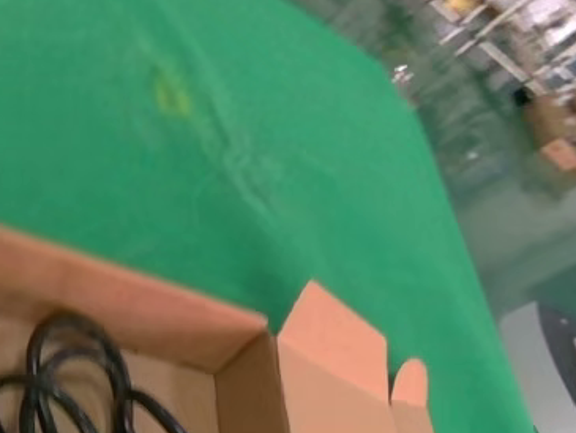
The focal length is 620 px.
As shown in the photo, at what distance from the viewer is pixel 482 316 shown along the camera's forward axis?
0.685 metres

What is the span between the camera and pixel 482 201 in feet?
11.064

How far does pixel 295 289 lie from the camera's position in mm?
477

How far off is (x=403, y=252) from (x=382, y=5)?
3.704m

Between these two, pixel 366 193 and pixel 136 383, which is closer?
pixel 136 383

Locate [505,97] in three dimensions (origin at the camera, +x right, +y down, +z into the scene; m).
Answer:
(1.564, -0.852, 4.821)

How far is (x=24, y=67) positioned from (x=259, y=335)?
24.3 centimetres

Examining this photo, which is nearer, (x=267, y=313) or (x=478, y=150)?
(x=267, y=313)

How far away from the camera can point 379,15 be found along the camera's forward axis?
3.937 metres

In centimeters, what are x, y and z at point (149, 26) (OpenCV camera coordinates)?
(-12.3, -16.7, 55.0)

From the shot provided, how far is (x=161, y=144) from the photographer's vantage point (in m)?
0.468

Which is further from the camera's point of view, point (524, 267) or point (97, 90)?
point (524, 267)

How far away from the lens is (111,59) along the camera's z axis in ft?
1.588

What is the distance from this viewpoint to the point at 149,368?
1.125ft

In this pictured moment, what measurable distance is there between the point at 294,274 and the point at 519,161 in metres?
3.980

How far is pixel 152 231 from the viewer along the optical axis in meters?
0.408

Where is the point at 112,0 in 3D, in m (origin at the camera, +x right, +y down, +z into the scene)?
(-0.151, -0.184, 0.534)

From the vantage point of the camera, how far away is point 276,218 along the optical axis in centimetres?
51.4

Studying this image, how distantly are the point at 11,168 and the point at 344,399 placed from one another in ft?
0.852

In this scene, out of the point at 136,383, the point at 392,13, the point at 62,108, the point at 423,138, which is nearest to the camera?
the point at 136,383

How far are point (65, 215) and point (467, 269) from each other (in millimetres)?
500

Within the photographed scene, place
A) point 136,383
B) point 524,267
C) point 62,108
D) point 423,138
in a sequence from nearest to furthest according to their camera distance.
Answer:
point 136,383, point 62,108, point 423,138, point 524,267

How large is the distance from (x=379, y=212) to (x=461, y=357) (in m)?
0.165
